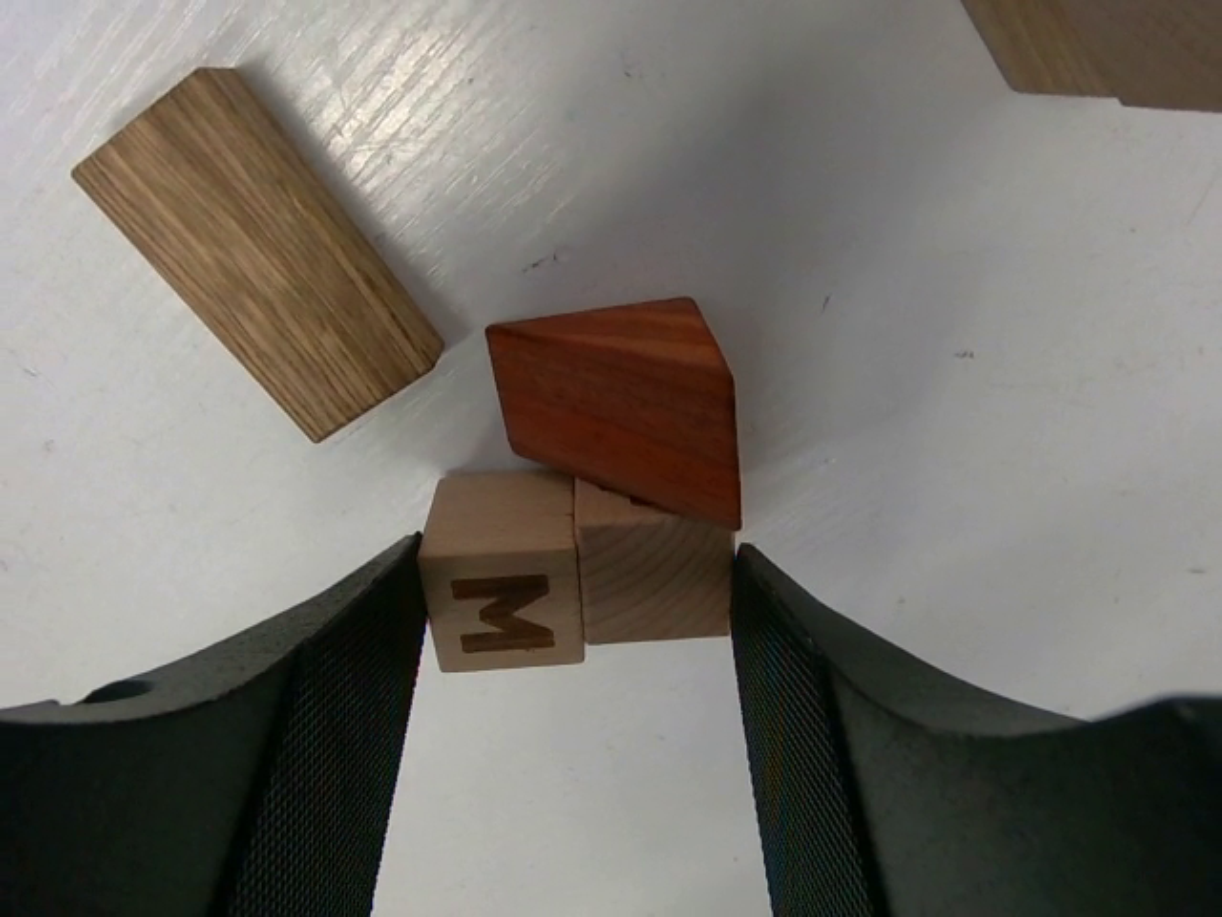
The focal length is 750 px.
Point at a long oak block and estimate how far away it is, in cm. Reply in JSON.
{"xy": [256, 249], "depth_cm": 12.7}
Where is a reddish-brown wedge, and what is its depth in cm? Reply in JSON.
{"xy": [629, 402], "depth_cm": 12.9}
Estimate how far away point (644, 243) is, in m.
0.143
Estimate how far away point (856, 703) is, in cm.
7.1
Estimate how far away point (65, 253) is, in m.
0.139
